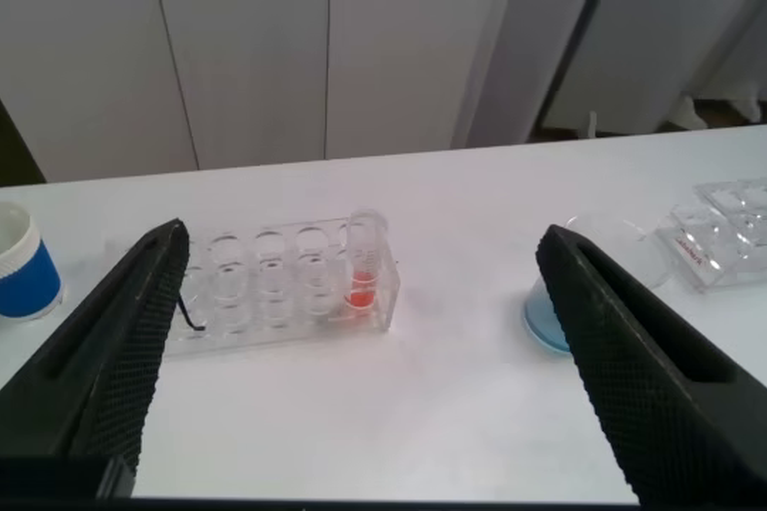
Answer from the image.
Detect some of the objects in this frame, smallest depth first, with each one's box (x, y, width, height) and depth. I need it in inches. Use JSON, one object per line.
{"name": "clear test tube", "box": [345, 210, 41, 98], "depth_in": 13.2}
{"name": "clear beaker", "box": [523, 213, 146, 140], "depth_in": 13.9}

